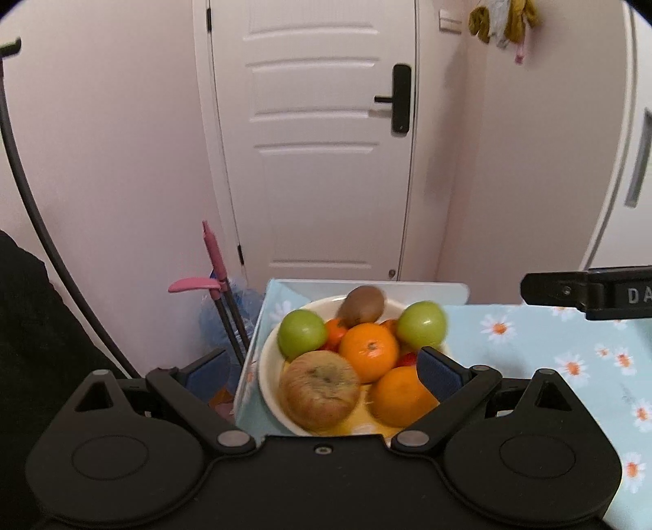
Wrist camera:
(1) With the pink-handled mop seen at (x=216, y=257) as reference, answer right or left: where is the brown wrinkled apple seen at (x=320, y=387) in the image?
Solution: right
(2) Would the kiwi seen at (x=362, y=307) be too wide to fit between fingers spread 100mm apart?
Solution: no
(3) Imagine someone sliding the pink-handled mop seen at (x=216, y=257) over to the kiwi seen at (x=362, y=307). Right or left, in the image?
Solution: right
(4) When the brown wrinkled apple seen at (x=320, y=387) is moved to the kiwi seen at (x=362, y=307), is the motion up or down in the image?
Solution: up
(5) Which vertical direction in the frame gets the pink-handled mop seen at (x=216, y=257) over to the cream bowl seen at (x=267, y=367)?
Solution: down
